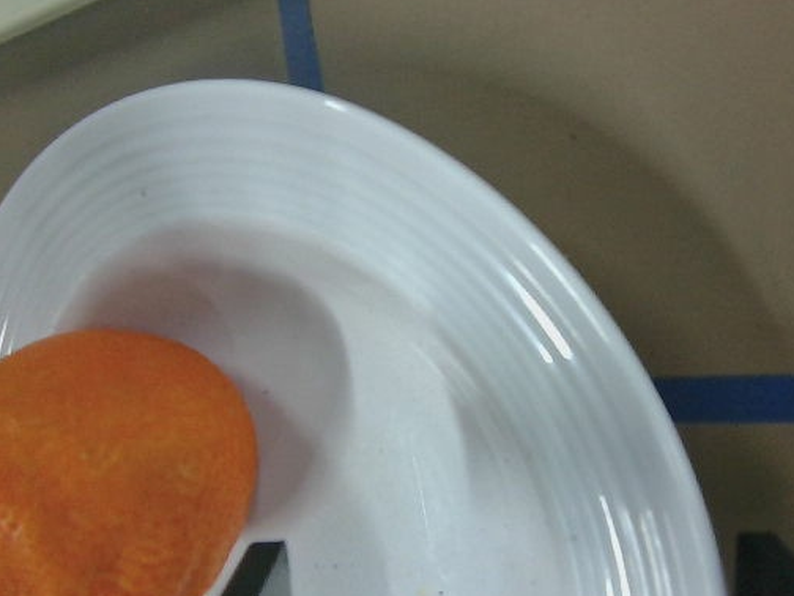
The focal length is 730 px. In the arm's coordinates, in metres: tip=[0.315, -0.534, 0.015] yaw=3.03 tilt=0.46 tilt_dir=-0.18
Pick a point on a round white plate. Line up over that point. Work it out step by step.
Round white plate: at (479, 492)
Where the gripper would land: (515, 544)
Gap right in the image ≈ -0.011 m
Gap up in the image ≈ 0.009 m
Image right, in the arm's axes = (cos(yaw), sin(yaw)) = (cos(3.03), sin(3.03)) = (-0.994, 0.111)
Image up, in the arm's axes = (-sin(yaw), cos(yaw)) = (-0.111, -0.994)
Move = gap right × image right + gap up × image up = -0.011 × (-0.994, 0.111) + 0.009 × (-0.111, -0.994) = (0.010, -0.010) m
Goal = tip + move = (0.315, -0.534) + (0.010, -0.010) = (0.325, -0.544) m
Length of the move = √(0.010² + (-0.010)²) = 0.014 m
Lined up already (within 0.02 m)? 0.014 < 0.02, so yes
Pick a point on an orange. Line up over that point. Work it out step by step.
Orange: at (101, 454)
Where the gripper would land: (515, 544)
Gap right in the image ≈ -0.077 m
Gap up in the image ≈ 0.025 m
Image right, in the arm's axes = (cos(yaw), sin(yaw)) = (cos(3.03), sin(3.03)) = (-0.994, 0.111)
Image up, in the arm's axes = (-sin(yaw), cos(yaw)) = (-0.111, -0.994)
Move = gap right × image right + gap up × image up = -0.077 × (-0.994, 0.111) + 0.025 × (-0.111, -0.994) = (0.074, -0.033) m
Goal = tip + move = (0.315, -0.534) + (0.074, -0.033) = (0.389, -0.567) m
Length of the move = √(0.074² + (-0.033)²) = 0.081 m
Lined up already (within 0.02 m)? 0.081 ≥ 0.02, so no
